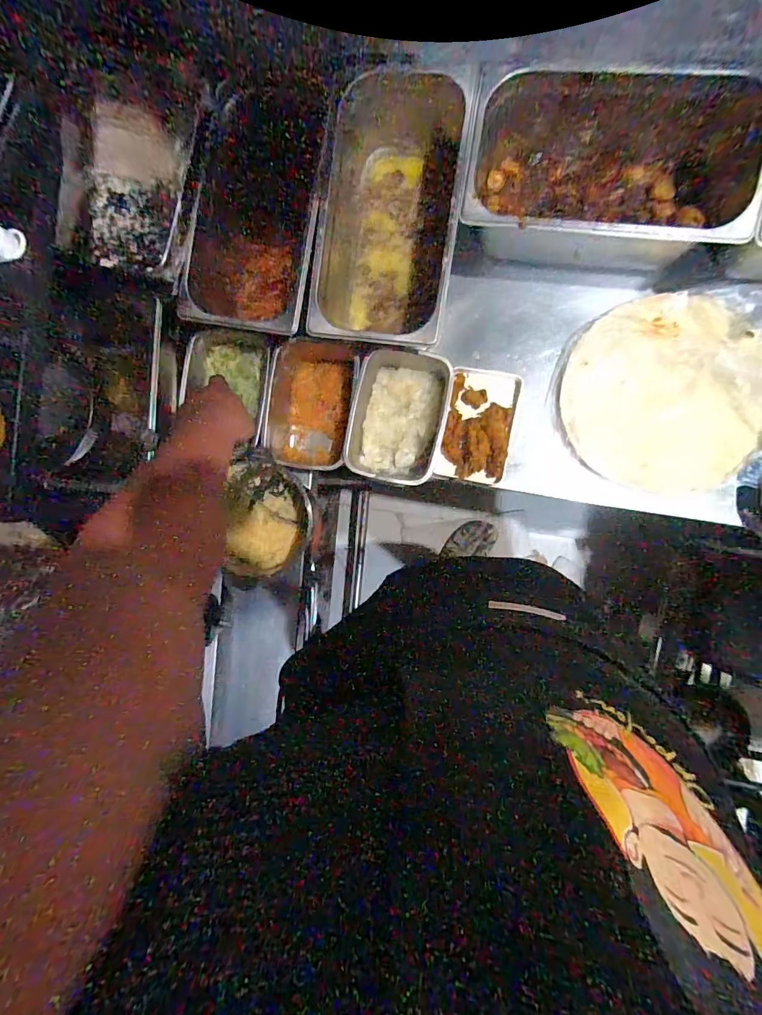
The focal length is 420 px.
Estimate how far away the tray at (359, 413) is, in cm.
62.8
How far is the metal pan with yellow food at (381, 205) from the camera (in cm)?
57.9
